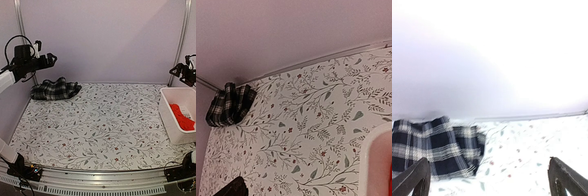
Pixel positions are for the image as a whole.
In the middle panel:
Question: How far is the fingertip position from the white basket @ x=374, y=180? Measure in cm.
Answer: Around 15.8 cm

